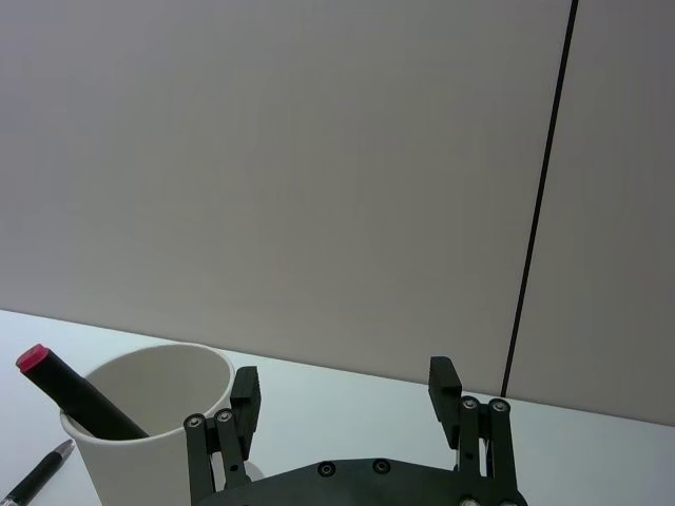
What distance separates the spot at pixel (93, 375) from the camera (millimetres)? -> 240 millimetres
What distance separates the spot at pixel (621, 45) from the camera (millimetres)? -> 275 millimetres
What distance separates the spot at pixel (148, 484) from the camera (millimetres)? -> 208 millimetres
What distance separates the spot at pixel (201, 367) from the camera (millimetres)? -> 266 millimetres
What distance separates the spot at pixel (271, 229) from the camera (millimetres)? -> 398 millimetres
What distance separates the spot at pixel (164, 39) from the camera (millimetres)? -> 358 millimetres
